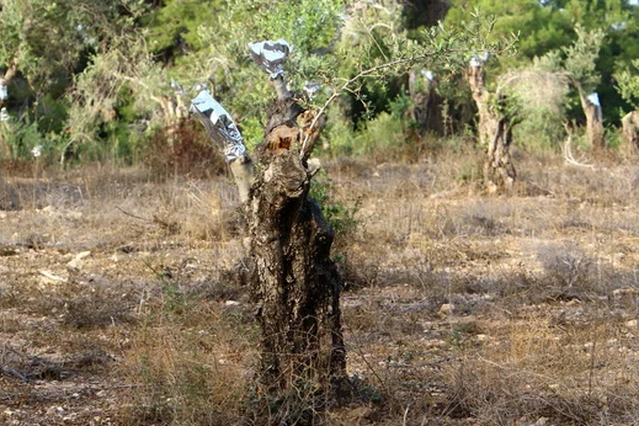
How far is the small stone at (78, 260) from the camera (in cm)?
1703.1
